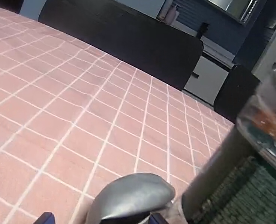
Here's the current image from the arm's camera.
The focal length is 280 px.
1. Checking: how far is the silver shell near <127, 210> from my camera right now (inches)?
Depth: 6.2 inches.
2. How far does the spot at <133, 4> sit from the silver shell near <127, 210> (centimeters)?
That's roughly 180.7 centimeters.
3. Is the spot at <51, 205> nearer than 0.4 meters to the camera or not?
yes
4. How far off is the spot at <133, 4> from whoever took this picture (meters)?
Around 1.788 meters.
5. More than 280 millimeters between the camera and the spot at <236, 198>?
no
